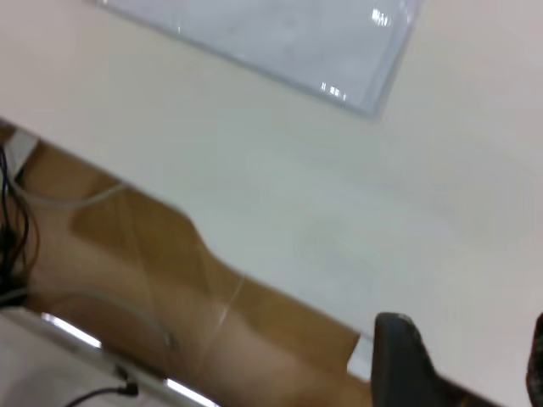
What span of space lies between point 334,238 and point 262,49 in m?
0.194

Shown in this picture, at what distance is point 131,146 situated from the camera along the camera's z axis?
0.475m

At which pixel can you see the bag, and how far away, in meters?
[280, 35], 0.496 meters

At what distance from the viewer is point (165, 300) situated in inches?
53.55

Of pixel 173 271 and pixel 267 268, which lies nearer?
pixel 267 268

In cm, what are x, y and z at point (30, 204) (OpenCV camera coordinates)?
(-64.6, -0.9, 142.5)

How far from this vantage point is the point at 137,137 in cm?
47.7

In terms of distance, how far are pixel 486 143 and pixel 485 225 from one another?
0.075 metres

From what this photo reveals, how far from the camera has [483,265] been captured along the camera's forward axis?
445 mm

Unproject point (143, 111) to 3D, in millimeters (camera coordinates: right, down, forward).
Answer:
(-115, -90, 482)

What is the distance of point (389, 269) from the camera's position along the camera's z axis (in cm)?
44.5

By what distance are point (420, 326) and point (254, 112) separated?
9.43 inches

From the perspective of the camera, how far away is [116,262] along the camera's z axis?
1.387 metres

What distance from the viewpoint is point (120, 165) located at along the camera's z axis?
0.471 meters

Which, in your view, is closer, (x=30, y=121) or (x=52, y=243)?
(x=30, y=121)

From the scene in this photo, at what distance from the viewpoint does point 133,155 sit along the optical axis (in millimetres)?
473

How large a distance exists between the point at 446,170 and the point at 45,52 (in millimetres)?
392

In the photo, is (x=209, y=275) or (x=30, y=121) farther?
(x=209, y=275)
